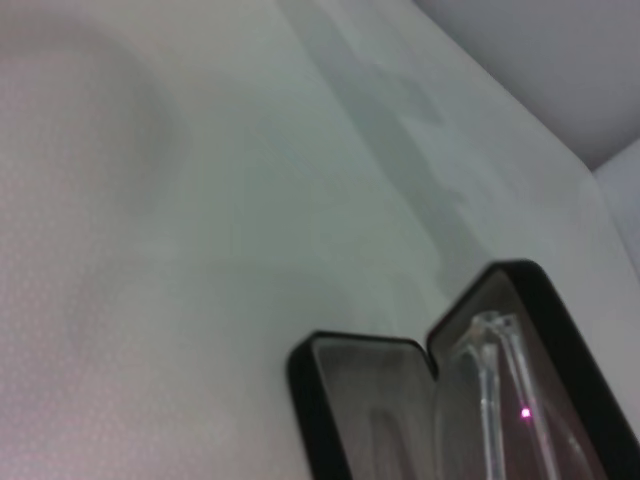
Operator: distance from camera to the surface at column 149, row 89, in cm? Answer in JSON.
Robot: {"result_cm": 26.3}
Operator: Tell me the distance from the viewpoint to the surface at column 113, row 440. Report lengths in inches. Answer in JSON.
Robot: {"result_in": 6.6}
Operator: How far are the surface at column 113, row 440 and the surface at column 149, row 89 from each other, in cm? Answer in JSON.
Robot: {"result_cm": 15.5}
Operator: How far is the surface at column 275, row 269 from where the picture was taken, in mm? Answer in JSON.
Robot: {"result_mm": 252}
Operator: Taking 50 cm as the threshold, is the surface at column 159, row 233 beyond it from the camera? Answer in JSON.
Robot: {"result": false}
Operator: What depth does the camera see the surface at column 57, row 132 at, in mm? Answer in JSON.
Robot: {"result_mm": 215}
